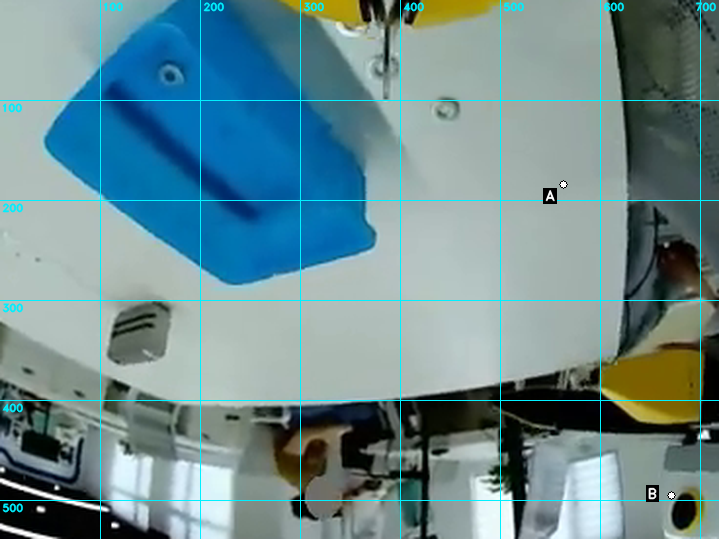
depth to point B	16.1cm.
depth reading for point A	26.0cm.
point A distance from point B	22.1cm.
